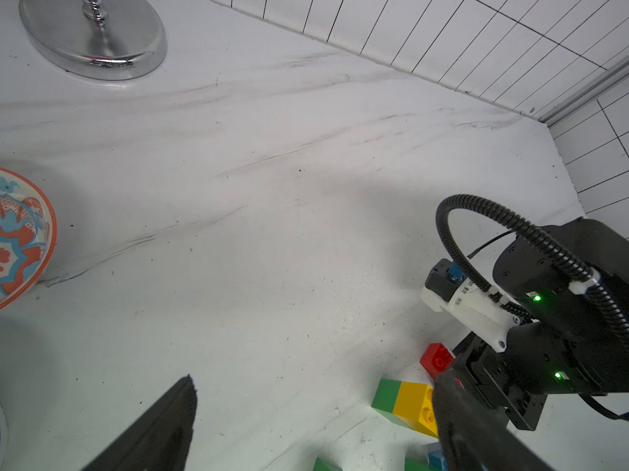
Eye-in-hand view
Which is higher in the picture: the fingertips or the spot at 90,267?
The spot at 90,267.
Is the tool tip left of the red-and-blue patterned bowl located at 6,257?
No.
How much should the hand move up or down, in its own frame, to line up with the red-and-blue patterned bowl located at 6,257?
0.027 m down.
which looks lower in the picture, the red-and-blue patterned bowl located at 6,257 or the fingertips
The fingertips.
